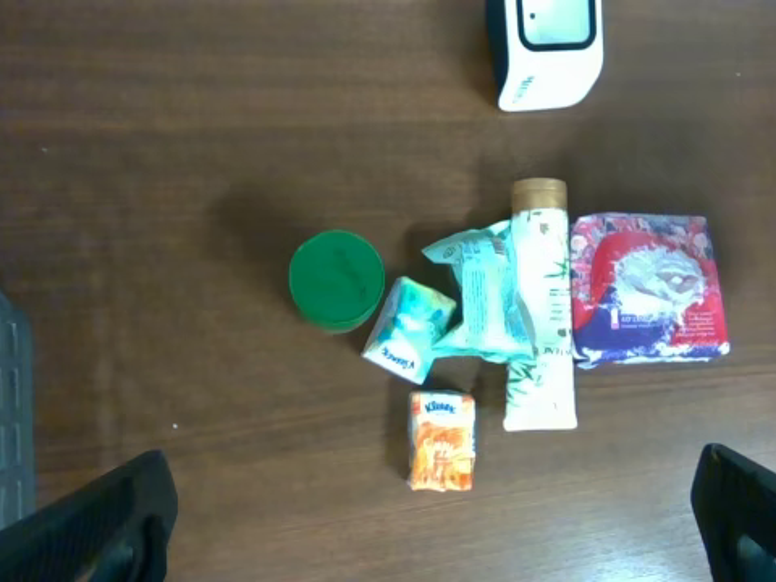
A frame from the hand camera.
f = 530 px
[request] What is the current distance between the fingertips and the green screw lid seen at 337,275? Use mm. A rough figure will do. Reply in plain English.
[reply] Looks like 279 mm.
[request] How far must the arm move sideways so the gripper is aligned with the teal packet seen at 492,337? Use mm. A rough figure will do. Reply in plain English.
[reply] I'd say 41 mm to the right.
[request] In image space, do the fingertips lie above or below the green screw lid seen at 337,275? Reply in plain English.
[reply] In the image, the fingertips are below the green screw lid seen at 337,275.
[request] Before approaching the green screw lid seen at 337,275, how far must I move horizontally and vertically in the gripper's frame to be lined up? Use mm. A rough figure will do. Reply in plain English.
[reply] You'd move 70 mm to the left and 77 mm down.
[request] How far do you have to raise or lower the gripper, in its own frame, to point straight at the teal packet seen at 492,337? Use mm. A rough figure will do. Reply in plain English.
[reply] The gripper's vertical error to the teal packet seen at 492,337, expressed in its own frame, is 140 mm down.
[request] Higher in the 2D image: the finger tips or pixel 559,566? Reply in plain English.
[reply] In the 2D image, the finger tips appear higher than pixel 559,566.
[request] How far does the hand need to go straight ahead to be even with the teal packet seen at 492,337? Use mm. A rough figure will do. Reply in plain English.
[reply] 283 mm or so.
